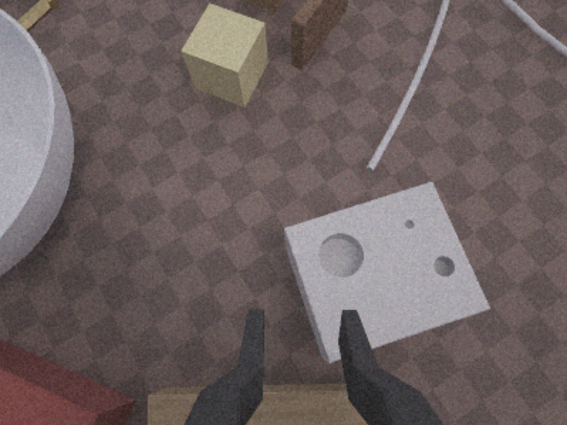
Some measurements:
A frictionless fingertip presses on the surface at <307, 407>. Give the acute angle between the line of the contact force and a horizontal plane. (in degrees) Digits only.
90
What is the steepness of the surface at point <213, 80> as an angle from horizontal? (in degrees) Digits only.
90
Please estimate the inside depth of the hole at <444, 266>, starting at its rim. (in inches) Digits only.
0.3
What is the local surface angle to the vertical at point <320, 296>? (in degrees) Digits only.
90
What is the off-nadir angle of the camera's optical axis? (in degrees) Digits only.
17
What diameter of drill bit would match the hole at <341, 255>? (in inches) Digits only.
0.8
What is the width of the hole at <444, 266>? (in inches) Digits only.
0.4
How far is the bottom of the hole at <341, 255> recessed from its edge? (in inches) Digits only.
0.4
